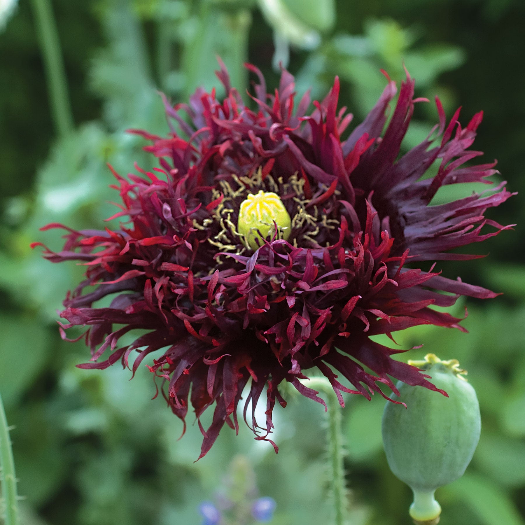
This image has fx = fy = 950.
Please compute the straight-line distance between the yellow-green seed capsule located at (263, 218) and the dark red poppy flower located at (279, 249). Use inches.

Approximately 0.4 inches.

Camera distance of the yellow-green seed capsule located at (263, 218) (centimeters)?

The depth is 22.4 centimeters.

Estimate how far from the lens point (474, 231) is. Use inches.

The depth is 8.0 inches.

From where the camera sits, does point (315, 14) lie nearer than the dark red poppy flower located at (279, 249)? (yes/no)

No

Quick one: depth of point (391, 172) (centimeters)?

Its depth is about 21.7 centimeters.

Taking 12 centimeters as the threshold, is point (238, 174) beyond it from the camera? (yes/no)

Yes

